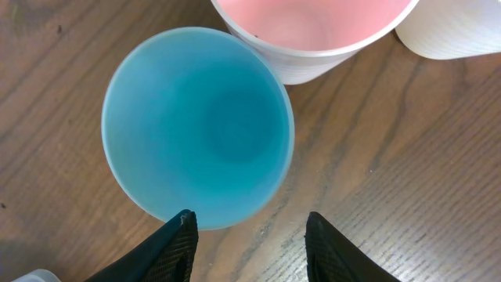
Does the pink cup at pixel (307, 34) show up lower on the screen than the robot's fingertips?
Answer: no
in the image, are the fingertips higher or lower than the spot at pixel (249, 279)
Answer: higher
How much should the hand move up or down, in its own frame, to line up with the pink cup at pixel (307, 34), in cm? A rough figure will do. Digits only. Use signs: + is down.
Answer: -7
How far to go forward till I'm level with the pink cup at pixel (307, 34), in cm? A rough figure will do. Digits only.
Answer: 11
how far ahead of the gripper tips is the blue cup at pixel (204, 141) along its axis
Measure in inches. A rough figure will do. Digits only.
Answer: 3
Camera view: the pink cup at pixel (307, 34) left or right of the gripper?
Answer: right
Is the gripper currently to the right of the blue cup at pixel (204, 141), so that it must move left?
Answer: yes
